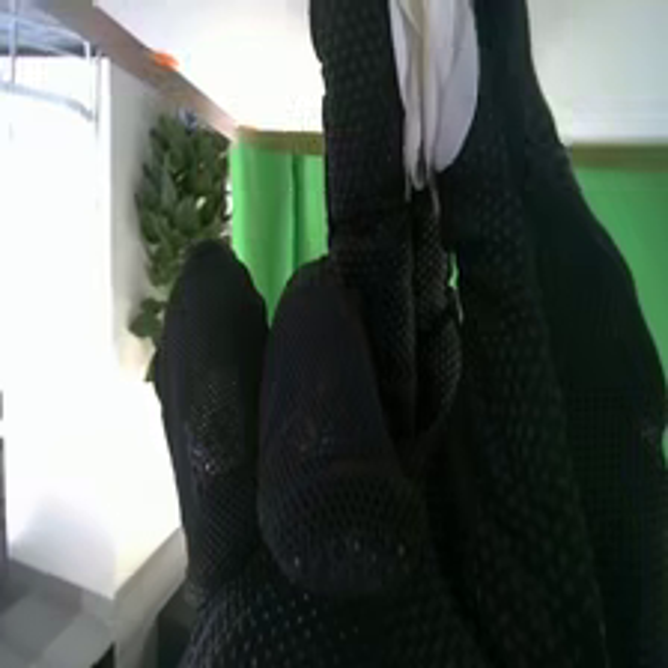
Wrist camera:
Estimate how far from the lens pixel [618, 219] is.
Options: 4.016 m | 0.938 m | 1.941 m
0.938 m
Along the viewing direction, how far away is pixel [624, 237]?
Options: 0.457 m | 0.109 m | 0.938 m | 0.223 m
0.938 m
